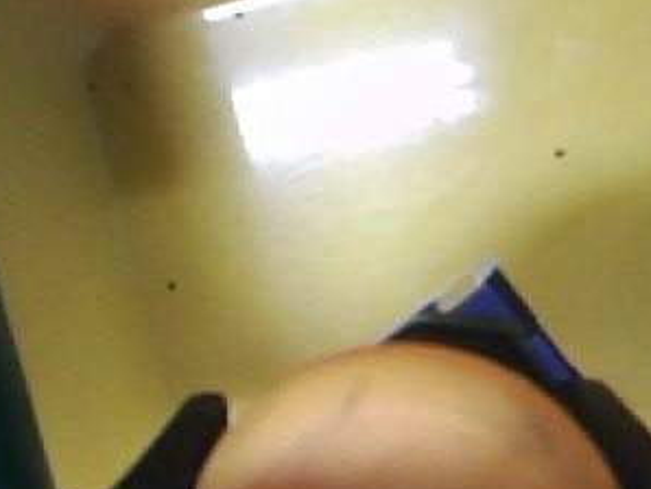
The distance from the camera to pixel (191,428) is 10.6 cm.
From the camera's viewpoint, the farther of pixel (267,433) and pixel (488,103) is pixel (488,103).
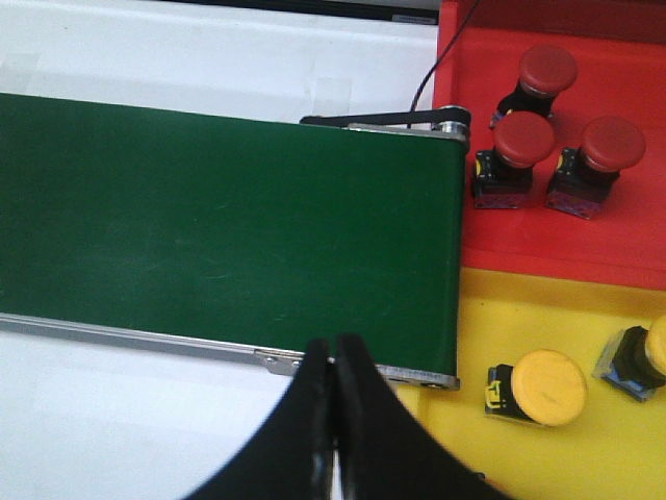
The distance from the camera to pixel (290,325) is 28.7 cm.
From the camera's viewpoint, the farther of pixel (616,356) and pixel (419,79) is pixel (419,79).
